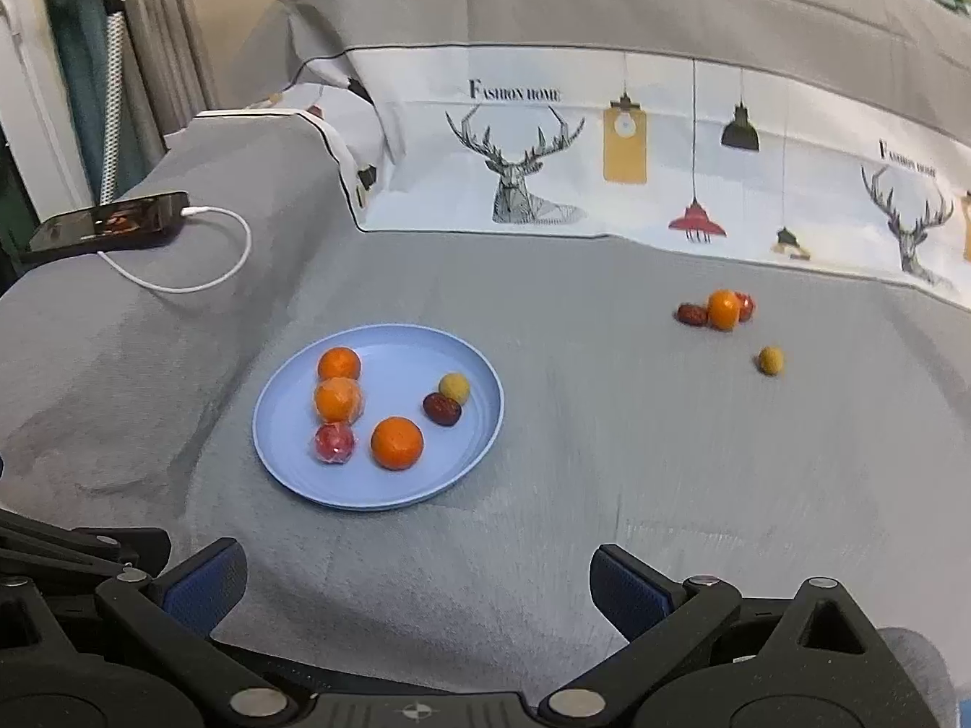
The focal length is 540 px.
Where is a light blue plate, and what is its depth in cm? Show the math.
Position in the image: (475, 432)
Edge pixels: (252, 422), (503, 412)
Size in pixels = sqrt((503 - 252)^2 + (422 - 412)^2) = 251 px
True size: about 19.7 cm
Depth = focal length * true size / size in pixels = 540 * 19.7 / 251 = 42.4 cm
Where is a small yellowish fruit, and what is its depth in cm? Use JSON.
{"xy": [455, 387], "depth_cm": 42.9}
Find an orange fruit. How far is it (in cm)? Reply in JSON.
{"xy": [723, 309], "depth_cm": 46.4}
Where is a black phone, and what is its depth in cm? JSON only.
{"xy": [110, 223], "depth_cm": 39.5}
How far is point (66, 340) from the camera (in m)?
0.326
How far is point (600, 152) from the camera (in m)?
0.639
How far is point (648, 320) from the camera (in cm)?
50.0
